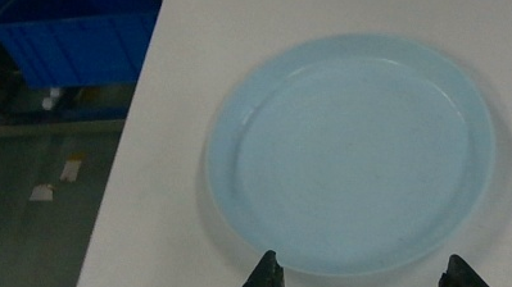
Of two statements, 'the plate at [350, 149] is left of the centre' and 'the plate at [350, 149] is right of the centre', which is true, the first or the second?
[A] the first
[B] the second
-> B
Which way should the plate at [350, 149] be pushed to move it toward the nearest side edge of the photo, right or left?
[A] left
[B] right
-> B
